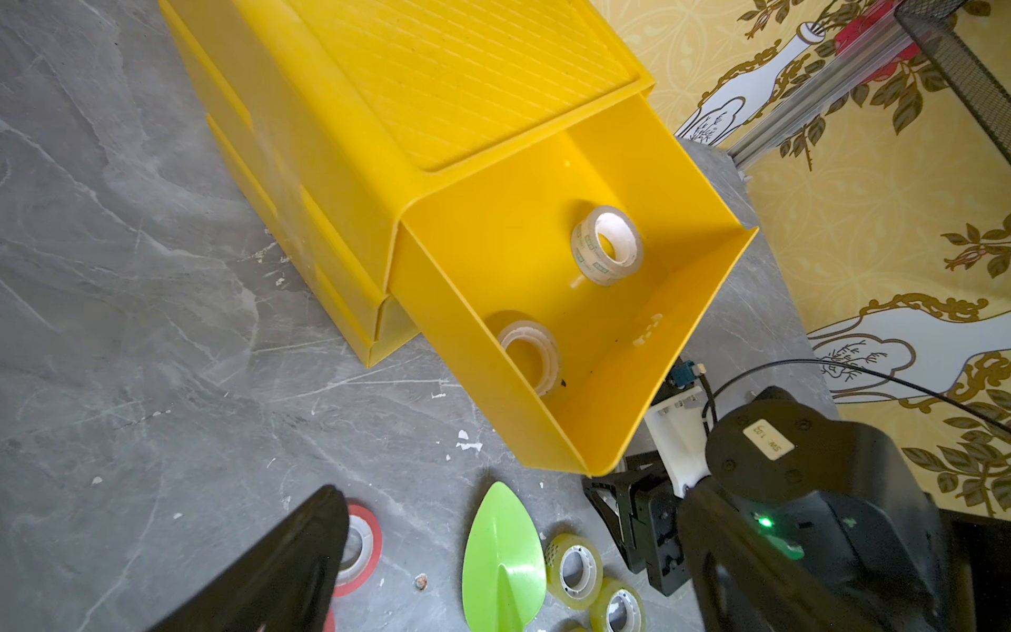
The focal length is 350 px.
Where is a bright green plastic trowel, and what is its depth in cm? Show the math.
Pixel: (503, 558)
Opposite edges: (464, 556), (543, 556)
Apparent size = 543 - 464 = 79 px
Real size ≈ 6.7 cm
Distance = focal length × real size / apparent size = 350 × 6.7 / 79 = 29.7 cm
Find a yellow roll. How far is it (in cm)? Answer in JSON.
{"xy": [574, 591], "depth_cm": 29.3}
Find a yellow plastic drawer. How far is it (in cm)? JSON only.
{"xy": [486, 268], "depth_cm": 20.3}
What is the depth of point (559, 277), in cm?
22.3
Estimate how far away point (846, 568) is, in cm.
15.3
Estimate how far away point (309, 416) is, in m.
0.276
